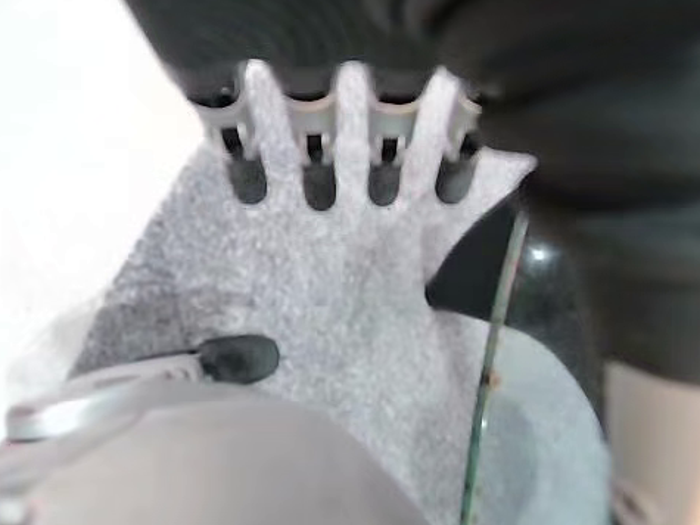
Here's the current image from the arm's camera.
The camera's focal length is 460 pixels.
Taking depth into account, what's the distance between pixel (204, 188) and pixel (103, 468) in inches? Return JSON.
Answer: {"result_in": 21.3}
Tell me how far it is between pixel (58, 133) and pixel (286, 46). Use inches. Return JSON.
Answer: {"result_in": 28.0}
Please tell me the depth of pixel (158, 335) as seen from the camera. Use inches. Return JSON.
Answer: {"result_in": 24.2}
